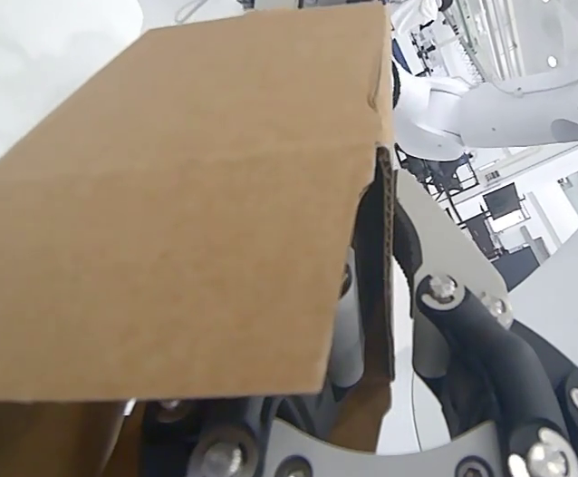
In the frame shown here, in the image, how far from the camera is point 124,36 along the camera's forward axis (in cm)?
50.4

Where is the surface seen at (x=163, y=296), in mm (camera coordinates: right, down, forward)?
(-18, 8, 72)

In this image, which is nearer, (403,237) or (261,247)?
(261,247)

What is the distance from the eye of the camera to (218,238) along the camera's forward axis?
3.01 inches

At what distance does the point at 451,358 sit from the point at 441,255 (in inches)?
0.93

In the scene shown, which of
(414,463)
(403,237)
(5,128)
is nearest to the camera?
(414,463)

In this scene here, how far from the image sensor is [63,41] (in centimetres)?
42.0

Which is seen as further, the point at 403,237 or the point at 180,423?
the point at 403,237

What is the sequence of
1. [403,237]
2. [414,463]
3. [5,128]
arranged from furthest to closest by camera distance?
[5,128] > [403,237] > [414,463]

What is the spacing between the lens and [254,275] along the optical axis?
0.070 metres

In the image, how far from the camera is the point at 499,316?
86mm

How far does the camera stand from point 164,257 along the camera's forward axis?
0.252 ft

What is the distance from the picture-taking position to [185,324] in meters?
0.067

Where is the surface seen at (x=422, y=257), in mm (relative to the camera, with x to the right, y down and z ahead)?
(31, 5, 100)

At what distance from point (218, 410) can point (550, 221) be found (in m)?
5.866

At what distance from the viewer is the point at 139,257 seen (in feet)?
0.256

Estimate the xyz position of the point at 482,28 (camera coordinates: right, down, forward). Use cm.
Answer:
(257.4, -283.2, 519.7)

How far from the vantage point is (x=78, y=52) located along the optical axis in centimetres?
43.2

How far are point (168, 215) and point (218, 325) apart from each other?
26 mm

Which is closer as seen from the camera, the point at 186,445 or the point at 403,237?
the point at 186,445

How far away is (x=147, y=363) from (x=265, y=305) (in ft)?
0.056

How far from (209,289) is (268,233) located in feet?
0.041
